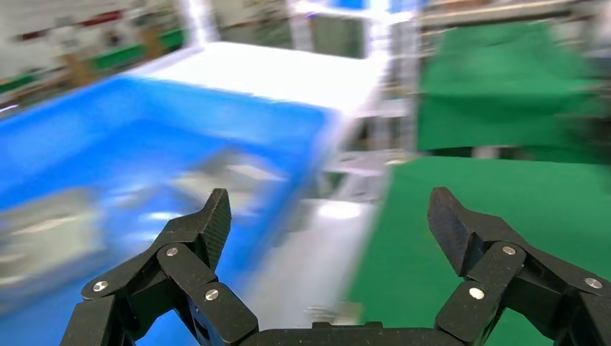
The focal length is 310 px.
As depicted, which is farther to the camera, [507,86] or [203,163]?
[507,86]

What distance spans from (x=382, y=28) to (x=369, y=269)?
534 mm

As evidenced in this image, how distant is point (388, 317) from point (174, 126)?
0.447 metres

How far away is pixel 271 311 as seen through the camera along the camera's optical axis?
64.7 centimetres

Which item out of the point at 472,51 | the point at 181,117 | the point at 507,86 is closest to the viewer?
the point at 181,117

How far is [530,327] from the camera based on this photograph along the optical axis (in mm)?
456

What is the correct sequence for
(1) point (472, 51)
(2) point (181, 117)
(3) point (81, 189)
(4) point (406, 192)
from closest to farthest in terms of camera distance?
(3) point (81, 189), (2) point (181, 117), (4) point (406, 192), (1) point (472, 51)

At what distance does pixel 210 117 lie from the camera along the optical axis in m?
0.438

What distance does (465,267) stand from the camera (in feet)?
0.407

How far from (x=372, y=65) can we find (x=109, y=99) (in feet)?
1.654

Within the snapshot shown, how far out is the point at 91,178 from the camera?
374mm

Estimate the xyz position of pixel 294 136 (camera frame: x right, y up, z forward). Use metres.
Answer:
(-0.015, 0.052, 0.405)

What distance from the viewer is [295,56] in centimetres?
73.0

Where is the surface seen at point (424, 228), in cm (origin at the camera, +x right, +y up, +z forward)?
(24.2, -10.7, 64.4)

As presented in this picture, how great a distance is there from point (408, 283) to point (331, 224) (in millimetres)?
330

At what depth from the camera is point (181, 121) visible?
460 millimetres

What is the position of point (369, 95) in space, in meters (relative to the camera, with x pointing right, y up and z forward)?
(0.117, 0.149, 0.574)

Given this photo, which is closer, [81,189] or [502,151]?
[81,189]

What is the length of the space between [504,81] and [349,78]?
1080 mm

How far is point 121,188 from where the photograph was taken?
36.0 cm

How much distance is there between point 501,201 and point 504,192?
0.114 feet

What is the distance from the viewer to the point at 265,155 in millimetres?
413

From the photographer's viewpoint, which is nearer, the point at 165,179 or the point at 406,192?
the point at 165,179
